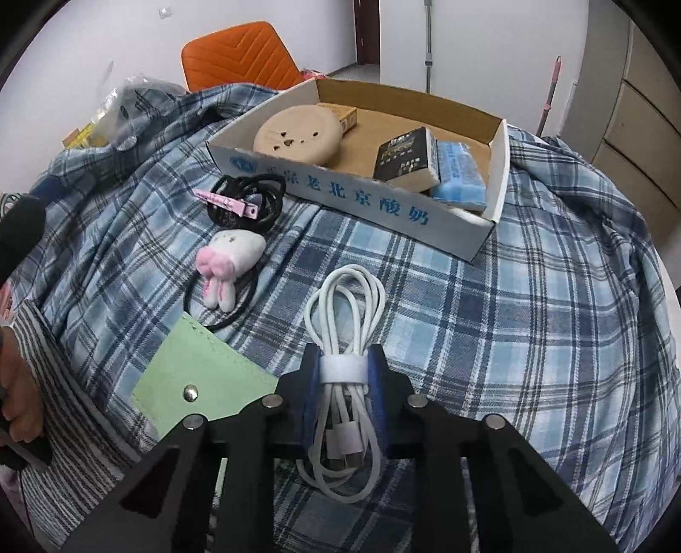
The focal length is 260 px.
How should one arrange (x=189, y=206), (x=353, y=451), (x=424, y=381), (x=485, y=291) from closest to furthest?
1. (x=353, y=451)
2. (x=424, y=381)
3. (x=485, y=291)
4. (x=189, y=206)

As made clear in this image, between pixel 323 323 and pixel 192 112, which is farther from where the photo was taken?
pixel 192 112

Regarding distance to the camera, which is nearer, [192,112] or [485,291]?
[485,291]

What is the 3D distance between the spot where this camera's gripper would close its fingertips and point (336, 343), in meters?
0.009

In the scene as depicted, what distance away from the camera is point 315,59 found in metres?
2.149

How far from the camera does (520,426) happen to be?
10.1cm

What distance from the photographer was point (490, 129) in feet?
0.690

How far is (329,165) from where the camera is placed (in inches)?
8.42

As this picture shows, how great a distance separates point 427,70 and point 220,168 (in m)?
1.238

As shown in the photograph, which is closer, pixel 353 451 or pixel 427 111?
pixel 353 451

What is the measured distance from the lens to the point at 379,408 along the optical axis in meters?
0.082

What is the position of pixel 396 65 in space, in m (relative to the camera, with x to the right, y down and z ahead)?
(0.282, -1.068, 0.922)

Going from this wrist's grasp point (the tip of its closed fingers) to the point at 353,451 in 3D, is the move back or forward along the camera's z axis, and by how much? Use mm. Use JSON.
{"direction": "back", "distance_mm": 35}

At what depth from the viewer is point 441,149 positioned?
0.605 ft

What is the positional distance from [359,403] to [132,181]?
1.034ft

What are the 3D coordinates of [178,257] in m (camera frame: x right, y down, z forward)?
(-0.125, -0.020, 0.176)

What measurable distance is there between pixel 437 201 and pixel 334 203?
76 mm

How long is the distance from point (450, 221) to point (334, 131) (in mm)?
130

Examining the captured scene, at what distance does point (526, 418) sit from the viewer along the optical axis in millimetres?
102

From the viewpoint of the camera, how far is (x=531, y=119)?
800mm

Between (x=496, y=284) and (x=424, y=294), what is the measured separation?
5.2 cm

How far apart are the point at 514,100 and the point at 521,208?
118.3cm

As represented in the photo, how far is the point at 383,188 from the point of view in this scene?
142 millimetres

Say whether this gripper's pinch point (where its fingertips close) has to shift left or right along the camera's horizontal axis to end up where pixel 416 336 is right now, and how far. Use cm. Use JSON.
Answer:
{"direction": "right", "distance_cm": 4.0}

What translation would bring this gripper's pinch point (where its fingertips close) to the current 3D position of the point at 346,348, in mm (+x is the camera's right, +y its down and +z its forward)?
(3, -3, 3)

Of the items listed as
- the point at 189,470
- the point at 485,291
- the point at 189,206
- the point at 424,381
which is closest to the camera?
the point at 189,470

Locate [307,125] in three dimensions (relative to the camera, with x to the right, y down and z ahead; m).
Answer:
(-0.028, -0.141, 0.200)
